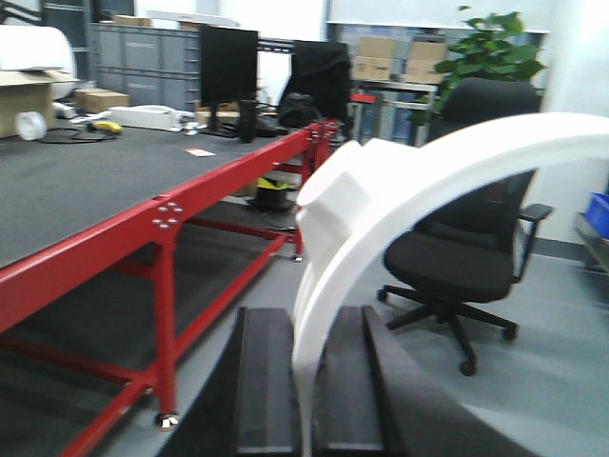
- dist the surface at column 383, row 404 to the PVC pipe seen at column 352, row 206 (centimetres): 3.8
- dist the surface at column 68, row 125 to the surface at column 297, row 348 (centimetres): 234.1
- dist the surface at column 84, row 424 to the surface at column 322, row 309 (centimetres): 173.2
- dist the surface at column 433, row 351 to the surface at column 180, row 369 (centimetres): 103.4
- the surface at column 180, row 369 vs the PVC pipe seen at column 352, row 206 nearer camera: PVC pipe seen at column 352, row 206
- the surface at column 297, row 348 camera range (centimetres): 9.1
